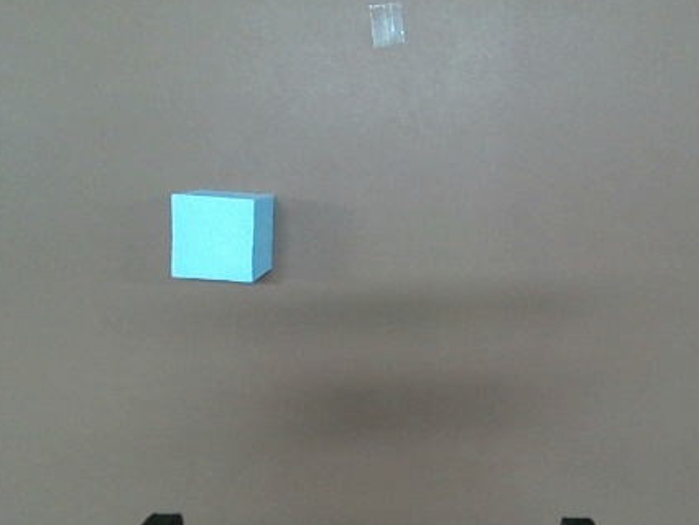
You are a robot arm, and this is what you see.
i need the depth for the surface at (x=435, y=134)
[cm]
49.1 cm
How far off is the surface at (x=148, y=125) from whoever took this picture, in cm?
51.1 cm
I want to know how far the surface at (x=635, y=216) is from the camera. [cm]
48.7 cm
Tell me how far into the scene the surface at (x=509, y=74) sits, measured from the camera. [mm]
477 mm
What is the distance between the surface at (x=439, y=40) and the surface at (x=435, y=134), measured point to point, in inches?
2.7 in
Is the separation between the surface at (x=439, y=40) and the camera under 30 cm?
no
